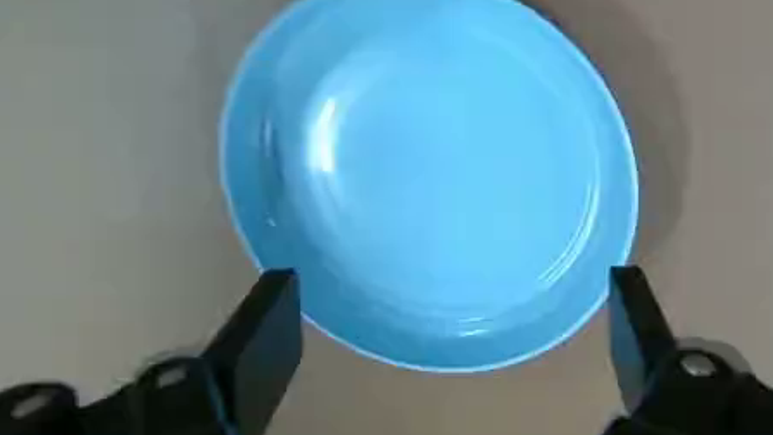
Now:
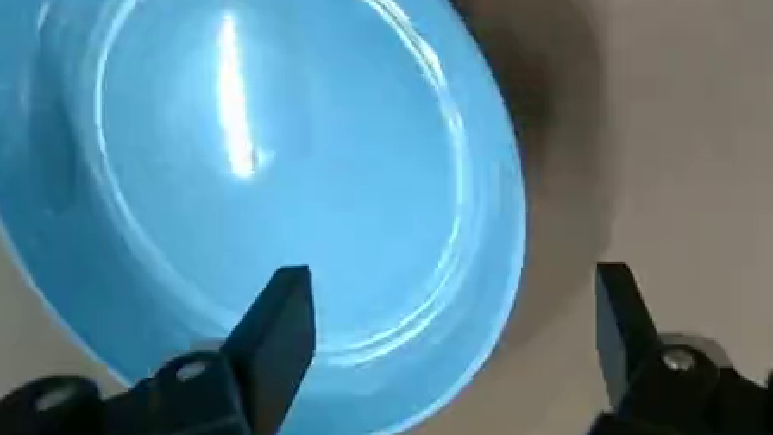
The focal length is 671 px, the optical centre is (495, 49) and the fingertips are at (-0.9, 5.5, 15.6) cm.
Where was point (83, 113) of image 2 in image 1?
[293, 144]
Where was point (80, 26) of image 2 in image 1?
[300, 85]
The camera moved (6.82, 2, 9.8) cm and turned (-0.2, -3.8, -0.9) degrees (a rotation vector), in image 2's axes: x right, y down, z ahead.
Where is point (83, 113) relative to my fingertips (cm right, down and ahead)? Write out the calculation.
Match in image 1: (293, 144)
Lens distortion: small
Corrected for the turn = (293, 144) rotated by (0.2, 3.8, 0.9) degrees = (339, 137)
Disparity in x = 339 − 83 = 256 px
Pixels from centre = 339 − 495 = -156 px
Depth = (focal length × move right − pixels from centre × move ahead) / disparity = (671 × 6.82 − (-156) × 9.8) / 256 = (4576.22 − (-1528.8)) / 256 = 6105.02 / 256 = 23.8 cm
Right of the camera = (x − centre x) × depth / focal length = (83 − 495) × 23.8 / 671 = -14.6 cm
Down from the camera = (y − centre y) × depth / focal length = (113 − 49) × 23.8 / 671 = 2.3 cm
From the fingertips = (right, down, depth) − fingertips = (-14.6, 2.3, 23.8) − (-0.9, 5.5, 15.6) = (-13.7, -3.2, 8.2) cm
Between the fingers? no
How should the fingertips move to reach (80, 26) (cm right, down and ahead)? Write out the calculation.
Match in image 1: (300, 85)
Lens distortion: small
Corrected for the turn = (300, 85) rotated by (0.2, 3.8, 0.9) degrees = (347, 79)
Disparity in x = 347 − 80 = 267 px
Pixels from centre = 347 − 495 = -148 px
Depth = (focal length × move right − pixels from centre × move ahead) / disparity = (671 × 6.82 − (-148) × 9.8) / 267 = (4576.22 − (-1450.4)) / 267 = 6026.62 / 267 = 22.6 cm
Right of the camera ≈ -14.2 cm
Down from the camera ≈ -0.8 cm
From the fingertips = (right, down, depth) − fingertips = (-14.2, -0.8, 22.6) − (-0.9, 5.5, 15.6) = (-13.3, -6.3, 7.0) cm
Between the fingers? no
